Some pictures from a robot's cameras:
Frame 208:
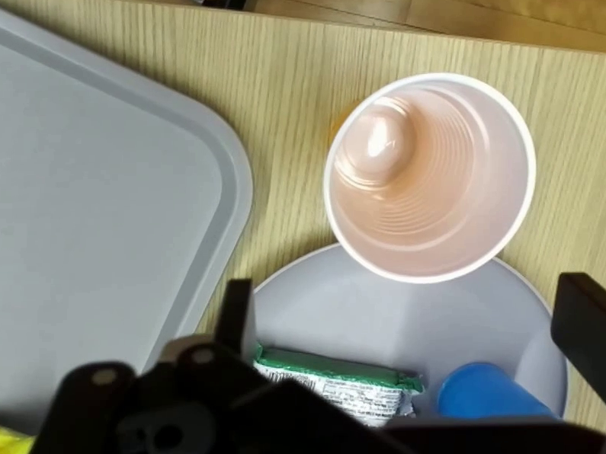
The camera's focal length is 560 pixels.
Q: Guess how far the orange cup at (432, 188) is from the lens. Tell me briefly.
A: Roughly 0.322 m.
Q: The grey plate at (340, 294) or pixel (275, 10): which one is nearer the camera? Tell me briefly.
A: Closer: the grey plate at (340, 294)
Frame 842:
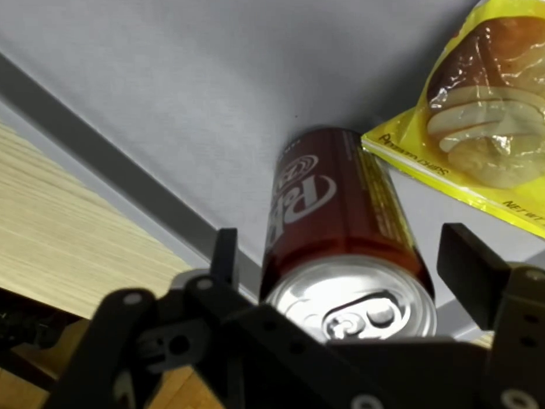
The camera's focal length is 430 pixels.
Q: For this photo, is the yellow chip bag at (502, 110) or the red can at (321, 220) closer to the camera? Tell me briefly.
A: The red can is nearer the lens.
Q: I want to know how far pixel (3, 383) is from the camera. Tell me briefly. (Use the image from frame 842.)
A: Somewhere near 1.558 m.
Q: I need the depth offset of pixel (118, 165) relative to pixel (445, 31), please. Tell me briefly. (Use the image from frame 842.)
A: 0.039 m farther.
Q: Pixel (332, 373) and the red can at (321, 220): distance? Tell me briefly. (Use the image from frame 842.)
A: My estimate is 0.065 m.
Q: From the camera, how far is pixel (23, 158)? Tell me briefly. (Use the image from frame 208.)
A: Depth: 0.335 m.
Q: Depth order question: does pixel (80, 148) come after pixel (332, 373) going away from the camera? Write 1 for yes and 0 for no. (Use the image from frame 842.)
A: 1
